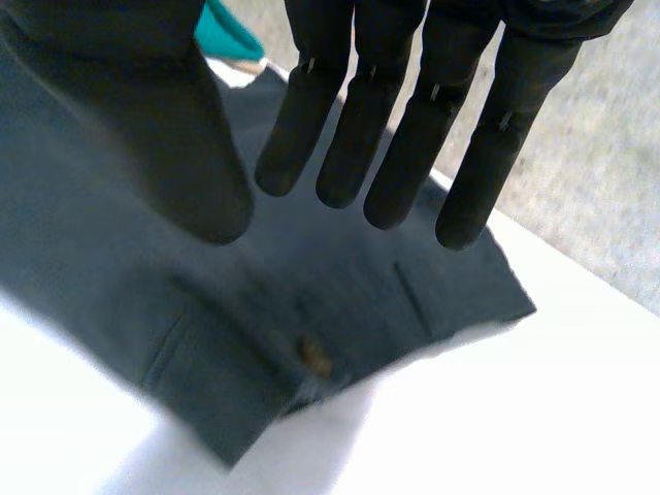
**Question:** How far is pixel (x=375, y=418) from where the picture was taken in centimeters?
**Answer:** 21.4 cm.

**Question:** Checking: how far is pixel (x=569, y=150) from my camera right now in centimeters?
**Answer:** 53.1 cm.

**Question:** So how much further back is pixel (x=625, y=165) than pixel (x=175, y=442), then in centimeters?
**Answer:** 33.6 cm.

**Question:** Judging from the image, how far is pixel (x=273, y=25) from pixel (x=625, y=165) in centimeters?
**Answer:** 58.7 cm.

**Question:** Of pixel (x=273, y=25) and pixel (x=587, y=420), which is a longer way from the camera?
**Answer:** Pixel (x=273, y=25).

